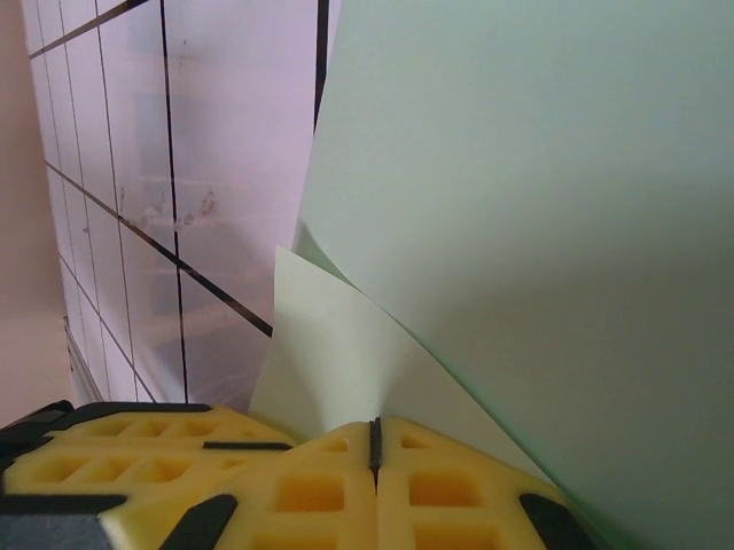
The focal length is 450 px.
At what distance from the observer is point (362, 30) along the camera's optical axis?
0.084 m

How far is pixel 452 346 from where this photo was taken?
0.079m

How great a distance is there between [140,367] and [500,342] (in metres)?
0.264

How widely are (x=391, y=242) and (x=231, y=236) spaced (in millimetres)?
75

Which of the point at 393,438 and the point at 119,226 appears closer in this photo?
the point at 393,438

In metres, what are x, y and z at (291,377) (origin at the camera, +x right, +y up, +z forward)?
(-0.020, -0.026, 0.120)

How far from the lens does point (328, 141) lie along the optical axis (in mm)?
98

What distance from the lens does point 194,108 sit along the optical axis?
151 mm

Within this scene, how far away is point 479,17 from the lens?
66mm

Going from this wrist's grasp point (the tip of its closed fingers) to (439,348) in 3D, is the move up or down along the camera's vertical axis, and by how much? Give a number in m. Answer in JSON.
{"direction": "up", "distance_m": 0.022}

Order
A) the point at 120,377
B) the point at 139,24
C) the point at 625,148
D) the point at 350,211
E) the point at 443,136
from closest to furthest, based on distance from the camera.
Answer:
the point at 625,148, the point at 443,136, the point at 350,211, the point at 139,24, the point at 120,377

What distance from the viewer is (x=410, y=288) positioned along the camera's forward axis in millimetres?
85

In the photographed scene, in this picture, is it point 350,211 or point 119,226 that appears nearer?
point 350,211

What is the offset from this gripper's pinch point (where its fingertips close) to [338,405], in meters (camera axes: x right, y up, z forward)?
(-0.009, 0.005, 0.013)

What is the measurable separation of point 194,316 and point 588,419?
0.158 m

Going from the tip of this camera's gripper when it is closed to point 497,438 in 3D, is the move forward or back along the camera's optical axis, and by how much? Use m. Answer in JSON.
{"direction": "back", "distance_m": 0.019}

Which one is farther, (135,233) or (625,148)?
(135,233)

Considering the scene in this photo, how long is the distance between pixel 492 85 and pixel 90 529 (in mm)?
103

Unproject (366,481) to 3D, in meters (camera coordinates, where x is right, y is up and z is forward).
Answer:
(0.000, -0.030, 0.067)

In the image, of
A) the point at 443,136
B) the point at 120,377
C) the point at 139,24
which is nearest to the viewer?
the point at 443,136

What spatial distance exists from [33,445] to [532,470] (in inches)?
4.47

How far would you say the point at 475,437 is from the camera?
0.255ft

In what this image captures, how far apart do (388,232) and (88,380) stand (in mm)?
504

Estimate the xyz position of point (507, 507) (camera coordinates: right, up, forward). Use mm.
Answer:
(19, -30, 60)

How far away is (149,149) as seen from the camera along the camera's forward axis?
0.194 meters

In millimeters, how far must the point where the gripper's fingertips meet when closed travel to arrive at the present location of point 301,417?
33

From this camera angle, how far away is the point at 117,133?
0.232 m
